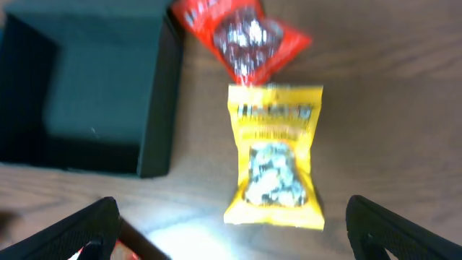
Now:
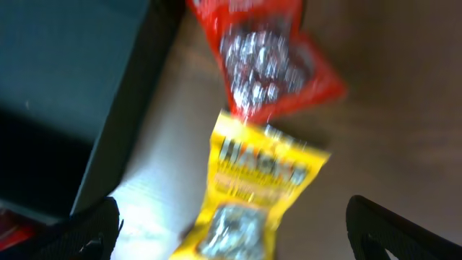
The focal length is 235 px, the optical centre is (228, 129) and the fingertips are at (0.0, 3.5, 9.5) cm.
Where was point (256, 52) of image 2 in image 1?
[239, 35]
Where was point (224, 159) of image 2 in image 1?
[242, 116]
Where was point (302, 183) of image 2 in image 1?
[311, 116]
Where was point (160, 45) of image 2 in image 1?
[174, 55]
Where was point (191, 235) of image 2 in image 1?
[237, 193]
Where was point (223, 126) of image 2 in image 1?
[234, 93]
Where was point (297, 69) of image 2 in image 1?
[271, 36]
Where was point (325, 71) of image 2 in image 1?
[291, 32]
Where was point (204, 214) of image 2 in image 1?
[242, 171]
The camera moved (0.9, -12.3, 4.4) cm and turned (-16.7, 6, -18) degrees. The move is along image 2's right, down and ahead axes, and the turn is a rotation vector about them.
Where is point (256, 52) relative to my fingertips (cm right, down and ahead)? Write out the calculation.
Same point in image 1: (239, 35)
Lens distortion: small
Corrected for the turn = (239, 35) rotated by (16.7, -6, 18) degrees = (260, -50)
Shift in y = -50 − 52 = -102 px
Pixels from centre = -50 − 129 = -179 px
Depth = (focal length × move down − pixels from centre × move ahead) / shift = (235 × (-12.3) − (-179) × 4.4) / (-102) = (-2890.5 − (-787.6)) / (-102) = -2102.9 / (-102) = 20.6 cm
Right of the camera = (x − centre x) × depth / focal length = (256 − 228) × 20.6 / 235 = 2.5 cm
Down from the camera = (y − centre y) × depth / focal length = (52 − 129) × 20.6 / 235 = -6.7 cm
Offset = (right, down, depth) − fingertips = (2.5, -6.7, 20.6) − (0.0, 3.5, 9.5) = (2.5, -10.2, 11.1) cm
Between the fingers? no
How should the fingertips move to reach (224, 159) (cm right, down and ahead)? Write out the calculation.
Same point in image 1: (242, 116)
Lens distortion: small
Corrected for the turn = (242, 116) rotated by (16.7, -6, 18) degrees = (232, 47)
Shift in y = 47 − 159 = -112 px
Pixels from centre = 47 − 129 = -82 px
Depth = (focal length × move down − pixels from centre × move ahead) / shift = (235 × (-12.3) − (-82) × 4.4) / (-112) = (-2890.5 − (-360.8)) / (-112) = -2529.7 / (-112) = 22.6 cm
Right of the camera = (x − centre x) × depth / focal length = (224 − 228) × 22.6 / 235 = -0.4 cm
Down from the camera = (y − centre y) × depth / focal length = (159 − 129) × 22.6 / 235 = 2.9 cm
Offset = (right, down, depth) − fingertips = (-0.4, 2.9, 22.6) − (0.0, 3.5, 9.5) = (-0.4, -0.6, 13.1) cm
Between the fingers? no
